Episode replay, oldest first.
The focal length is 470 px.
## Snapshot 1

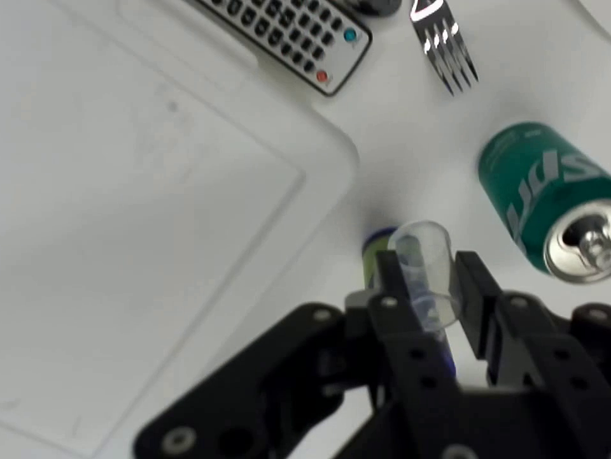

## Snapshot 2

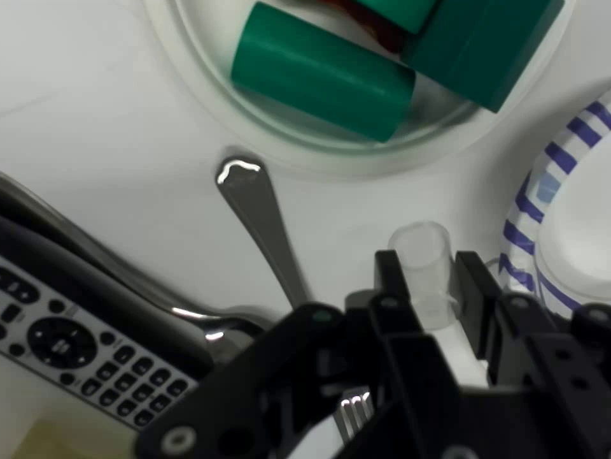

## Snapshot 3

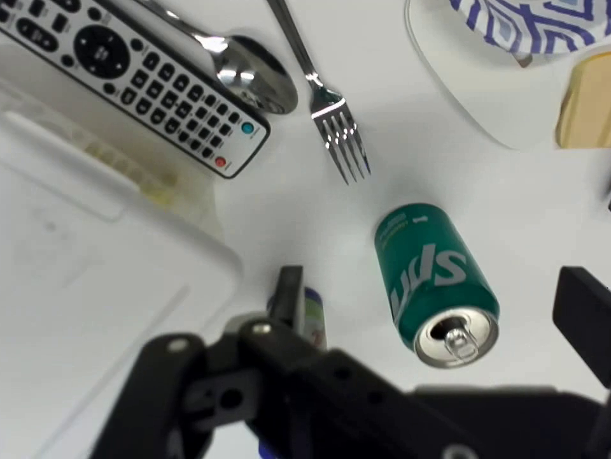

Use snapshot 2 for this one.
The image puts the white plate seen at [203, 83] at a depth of 7 inches.
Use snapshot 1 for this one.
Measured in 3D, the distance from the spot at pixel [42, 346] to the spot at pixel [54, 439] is 3 inches.
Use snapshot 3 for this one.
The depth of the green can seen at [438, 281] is 11 inches.
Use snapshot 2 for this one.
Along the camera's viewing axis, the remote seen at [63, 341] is 8 inches out.
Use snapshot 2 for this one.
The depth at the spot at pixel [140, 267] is 9 inches.
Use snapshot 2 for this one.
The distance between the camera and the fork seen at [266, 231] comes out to 8 inches.
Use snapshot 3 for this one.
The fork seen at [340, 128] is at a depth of 13 inches.
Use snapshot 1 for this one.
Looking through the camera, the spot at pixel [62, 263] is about 11 inches away.
